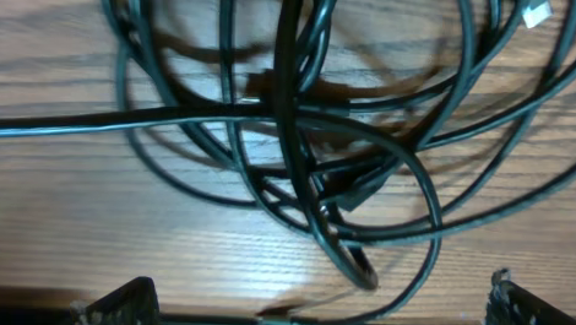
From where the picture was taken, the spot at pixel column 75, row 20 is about 0.143 meters away.
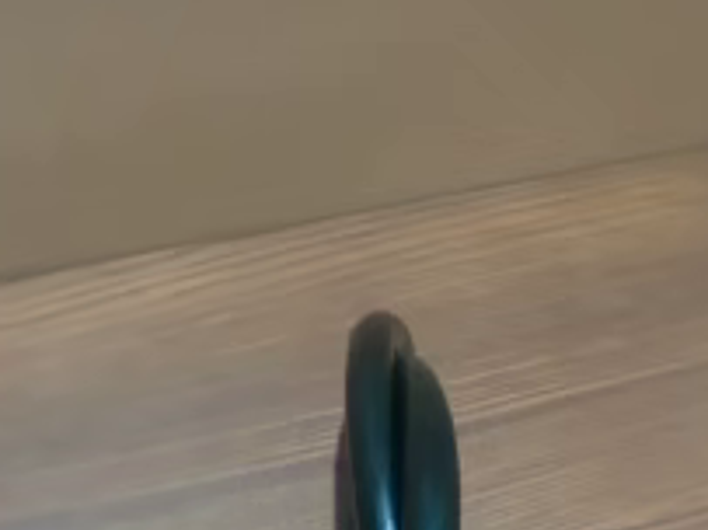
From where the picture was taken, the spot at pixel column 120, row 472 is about 0.612 meters away.
